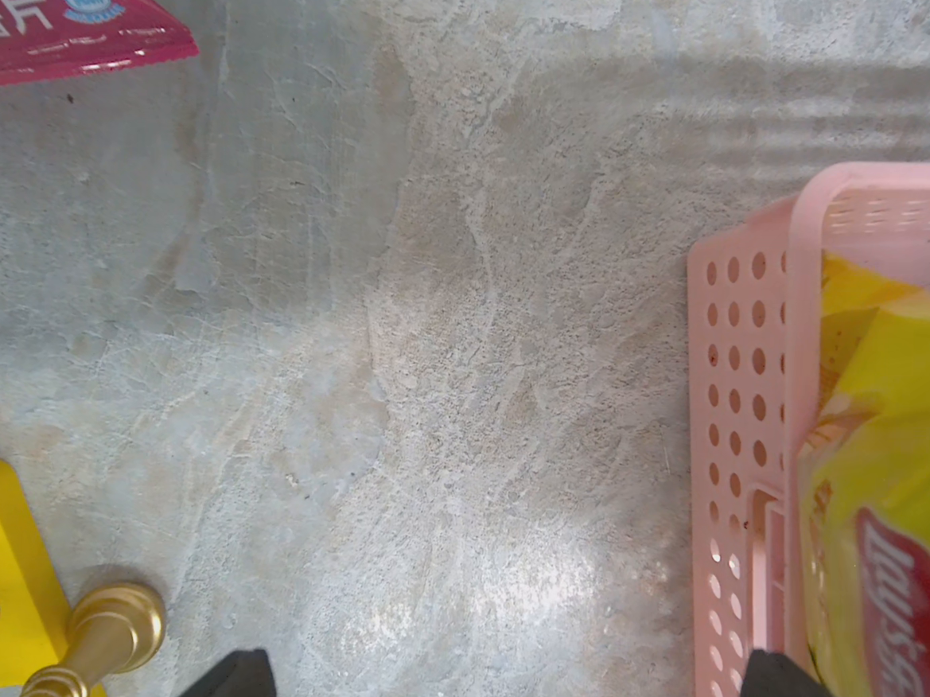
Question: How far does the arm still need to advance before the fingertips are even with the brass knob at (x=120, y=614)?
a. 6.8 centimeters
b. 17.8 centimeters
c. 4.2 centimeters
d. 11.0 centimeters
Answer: a

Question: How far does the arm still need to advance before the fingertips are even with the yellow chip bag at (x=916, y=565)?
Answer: 0.7 centimeters.

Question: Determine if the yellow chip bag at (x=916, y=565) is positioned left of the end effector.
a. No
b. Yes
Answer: a

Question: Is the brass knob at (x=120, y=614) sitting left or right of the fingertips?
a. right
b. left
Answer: b

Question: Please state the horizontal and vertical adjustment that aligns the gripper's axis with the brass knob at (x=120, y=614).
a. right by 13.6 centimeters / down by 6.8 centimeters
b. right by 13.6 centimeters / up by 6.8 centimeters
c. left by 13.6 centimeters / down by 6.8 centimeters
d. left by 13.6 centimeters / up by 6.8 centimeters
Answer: c

